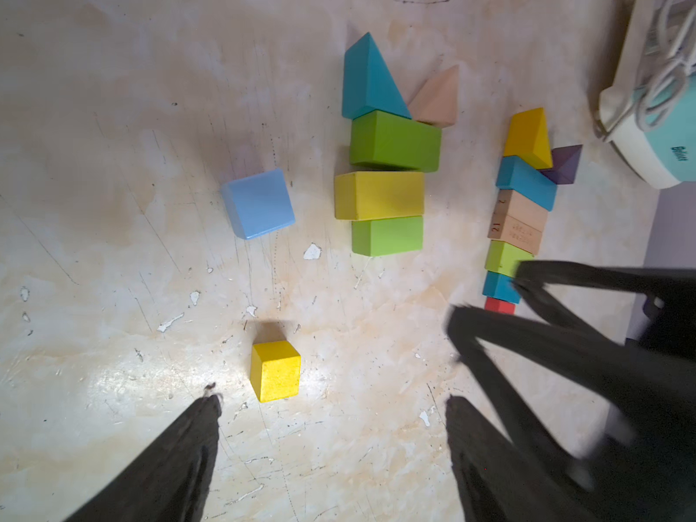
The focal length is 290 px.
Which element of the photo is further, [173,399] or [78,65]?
[173,399]

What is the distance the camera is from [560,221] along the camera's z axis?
39.4 cm

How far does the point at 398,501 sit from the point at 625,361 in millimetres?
282

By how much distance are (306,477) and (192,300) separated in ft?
0.538

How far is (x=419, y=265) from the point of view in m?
0.267

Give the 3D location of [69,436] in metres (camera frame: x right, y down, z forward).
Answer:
(-0.147, 0.087, 0.146)

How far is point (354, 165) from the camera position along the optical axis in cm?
21.2

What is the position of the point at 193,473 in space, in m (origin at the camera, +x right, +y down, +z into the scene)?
(-0.045, 0.058, 0.083)

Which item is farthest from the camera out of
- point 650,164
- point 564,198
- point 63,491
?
point 650,164

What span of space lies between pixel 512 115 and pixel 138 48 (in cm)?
32.5

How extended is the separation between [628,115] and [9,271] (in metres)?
0.563

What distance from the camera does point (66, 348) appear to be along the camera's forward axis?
139 mm

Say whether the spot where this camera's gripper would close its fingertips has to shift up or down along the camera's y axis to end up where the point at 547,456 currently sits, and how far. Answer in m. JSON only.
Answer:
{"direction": "down", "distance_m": 0.020}

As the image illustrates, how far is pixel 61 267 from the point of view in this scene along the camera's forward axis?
133 mm

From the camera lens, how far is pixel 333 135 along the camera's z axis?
0.202 meters

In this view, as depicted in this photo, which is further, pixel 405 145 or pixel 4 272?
pixel 405 145

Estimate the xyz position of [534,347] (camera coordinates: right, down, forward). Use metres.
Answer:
(0.066, 0.029, 0.111)

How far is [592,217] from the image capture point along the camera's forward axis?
44.2 centimetres

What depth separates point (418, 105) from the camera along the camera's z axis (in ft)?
0.717

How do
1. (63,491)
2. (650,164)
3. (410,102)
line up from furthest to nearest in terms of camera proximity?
(650,164)
(410,102)
(63,491)

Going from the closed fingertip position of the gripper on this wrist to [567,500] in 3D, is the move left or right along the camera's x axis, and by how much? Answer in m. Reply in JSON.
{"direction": "right", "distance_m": 0.051}

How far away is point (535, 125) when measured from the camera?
0.941 feet

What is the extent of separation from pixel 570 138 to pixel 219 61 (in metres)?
0.413

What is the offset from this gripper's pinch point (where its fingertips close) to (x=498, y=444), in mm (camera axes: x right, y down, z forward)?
(44, -4, -20)

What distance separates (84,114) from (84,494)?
18.9cm

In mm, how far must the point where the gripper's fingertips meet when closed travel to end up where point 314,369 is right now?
131
